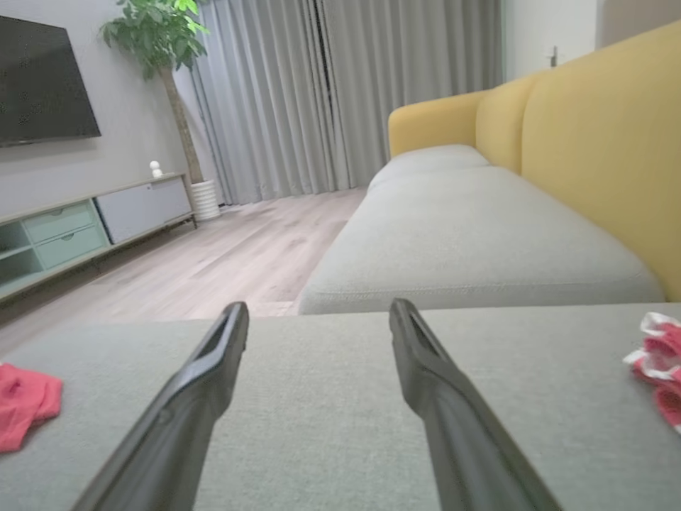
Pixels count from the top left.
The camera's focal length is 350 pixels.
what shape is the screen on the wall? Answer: flat rectangle
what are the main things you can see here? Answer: sofa, tv, low cabinet, potted plant, curtains, red cloth items, gripper fingers
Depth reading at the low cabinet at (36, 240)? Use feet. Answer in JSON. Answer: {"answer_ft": 5.7}
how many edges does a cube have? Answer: 12 edges
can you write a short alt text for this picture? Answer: A gripper reaches over a grey sofa seat in a bright living room.
